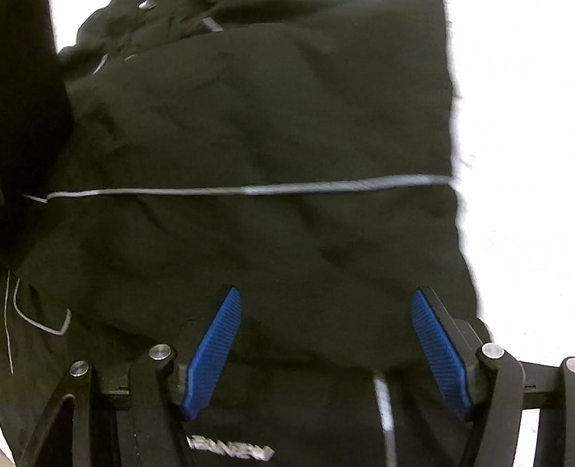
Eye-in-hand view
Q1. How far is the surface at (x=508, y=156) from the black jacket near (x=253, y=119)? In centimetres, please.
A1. 16.7cm or so.

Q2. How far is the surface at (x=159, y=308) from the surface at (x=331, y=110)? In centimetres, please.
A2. 14.2cm or so.

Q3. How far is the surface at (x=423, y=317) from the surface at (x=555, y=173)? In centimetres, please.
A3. 16.9cm or so.

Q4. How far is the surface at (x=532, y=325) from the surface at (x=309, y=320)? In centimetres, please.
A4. 14.6cm or so.

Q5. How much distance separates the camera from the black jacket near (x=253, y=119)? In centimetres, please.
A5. Estimated at 15.9cm.

